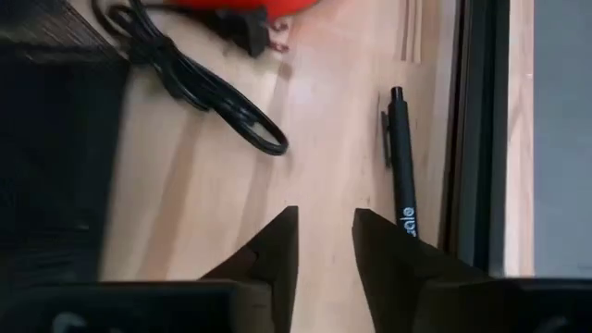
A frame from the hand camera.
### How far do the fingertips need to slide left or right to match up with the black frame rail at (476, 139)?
Approximately 7.1 cm right.

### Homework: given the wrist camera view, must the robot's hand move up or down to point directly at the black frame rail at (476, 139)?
Shift up, then it points at the black frame rail at (476, 139).

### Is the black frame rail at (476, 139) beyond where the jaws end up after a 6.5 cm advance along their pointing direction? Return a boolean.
False

